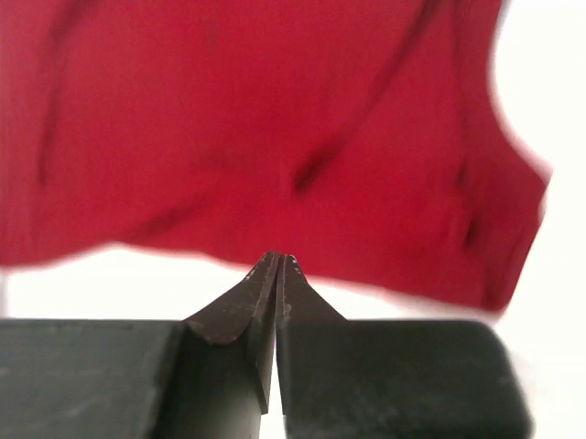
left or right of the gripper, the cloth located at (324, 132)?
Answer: right
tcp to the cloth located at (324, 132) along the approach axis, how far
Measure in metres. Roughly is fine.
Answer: 0.14
